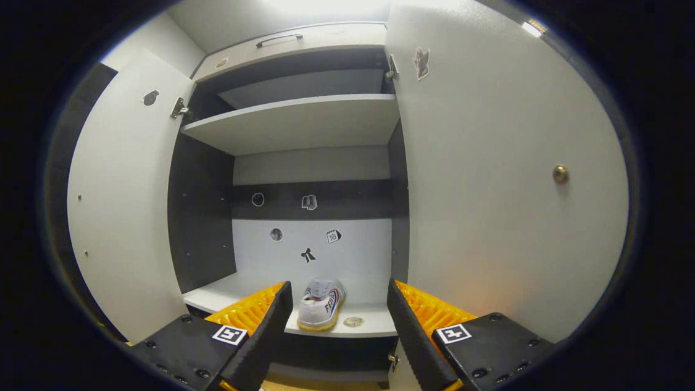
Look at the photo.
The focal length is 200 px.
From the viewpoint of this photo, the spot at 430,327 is seven centimetres away.
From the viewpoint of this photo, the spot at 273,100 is forty-nine centimetres away.
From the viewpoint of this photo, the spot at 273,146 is fifty-two centimetres away.
